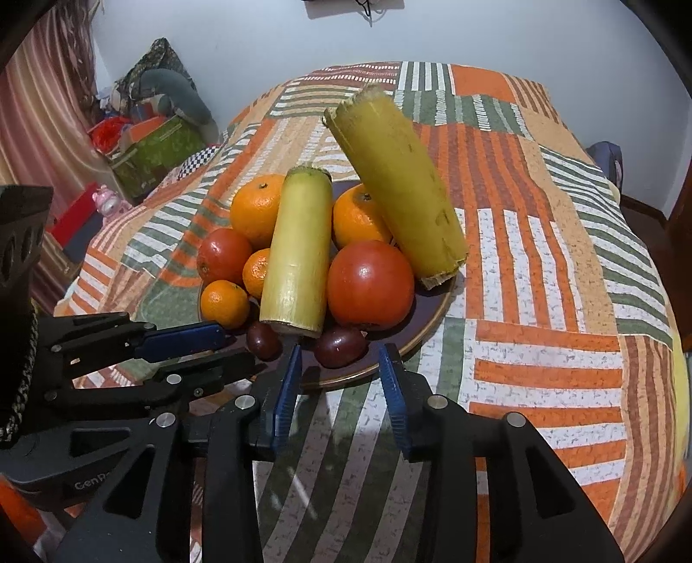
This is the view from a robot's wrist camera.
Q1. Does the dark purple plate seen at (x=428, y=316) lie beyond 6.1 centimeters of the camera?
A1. Yes.

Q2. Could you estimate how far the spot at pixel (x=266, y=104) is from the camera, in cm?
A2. Approx. 38.1 centimeters.

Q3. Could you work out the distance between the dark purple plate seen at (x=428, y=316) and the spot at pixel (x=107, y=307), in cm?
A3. Approx. 36.7 centimeters.

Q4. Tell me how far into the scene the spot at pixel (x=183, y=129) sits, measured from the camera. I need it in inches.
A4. Approx. 44.6 inches.

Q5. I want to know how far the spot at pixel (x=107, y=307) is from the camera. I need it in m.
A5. Approx. 0.252 meters.

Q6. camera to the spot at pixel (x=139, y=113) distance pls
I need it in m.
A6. Approx. 0.892 meters.

